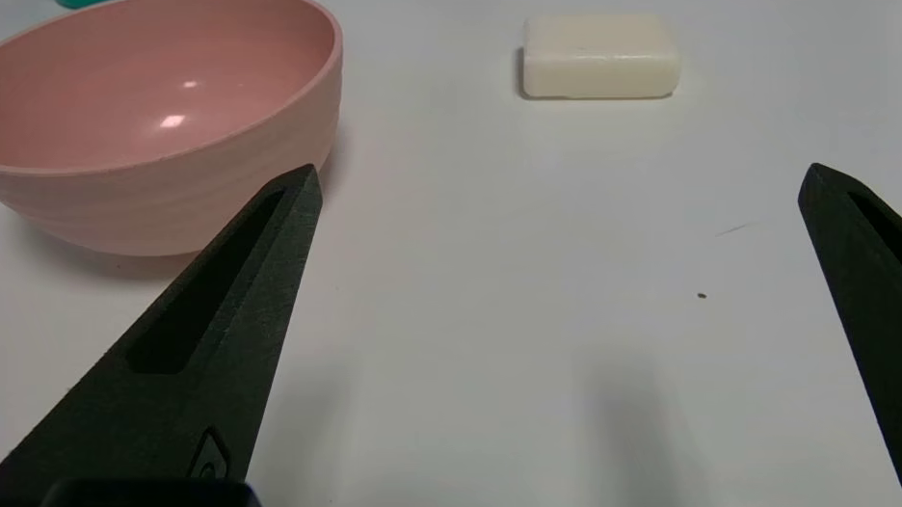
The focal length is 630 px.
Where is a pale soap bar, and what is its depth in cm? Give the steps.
Pixel: (600, 55)
Edges: (521, 56), (679, 56)
Size in pixels = 679 - 521 = 158 px
Real size ≈ 8.6 cm
Distance from the camera = focal length × real size / size in pixels = 630 × 8.6 / 158 = 34.3 cm
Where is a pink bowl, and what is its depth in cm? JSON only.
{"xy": [137, 115], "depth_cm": 30.5}
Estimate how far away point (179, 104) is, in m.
0.32
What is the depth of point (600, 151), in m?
0.32
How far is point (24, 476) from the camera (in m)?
0.06
